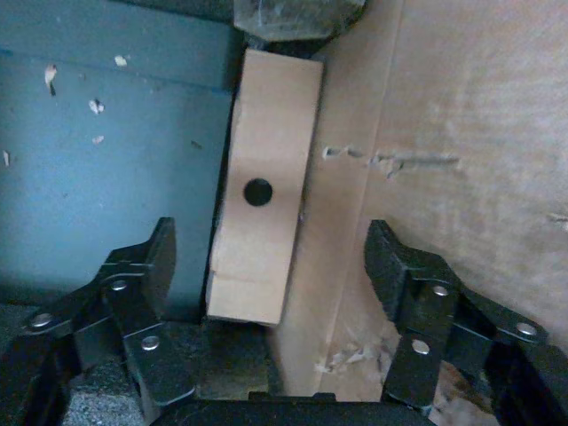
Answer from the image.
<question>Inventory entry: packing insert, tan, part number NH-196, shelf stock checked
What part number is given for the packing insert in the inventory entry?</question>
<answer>The part number given for the packing insert is NH-196.</answer>
<question>For this photo, is the spot at pixel 529,406 or the dark foam block near 102,177 closer to the camera? Use a full sentence.</question>
<answer>Between the spot at pixel 529,406 and the dark foam block near 102,177, the one that comes first in depth is the spot at pixel 529,406.</answer>
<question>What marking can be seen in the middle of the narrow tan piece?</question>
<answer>It has a single dark round spot that looks like a hole.</answer>
<question>Estimate depth: the carton wall near 475,196. [centimeters] Use a full sentence.</question>
<answer>From the viewpoint of this photo, the carton wall near 475,196 is 12.7 centimeters away.</answer>
<question>Where along the depth axis is the cardboard box near 266,222, counting from the camera in centimeters? Use a full sentence.</question>
<answer>Measured from the camera, the cardboard box near 266,222 is 24.9 centimeters away.</answer>
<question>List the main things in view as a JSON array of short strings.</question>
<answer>["black gripper fingers", "narrow tan piece", "blue-teal surface", "brown cardboard", "dark grey blocks", "small pale scraps"]</answer>
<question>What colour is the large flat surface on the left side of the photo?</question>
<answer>Blue-teal</answer>
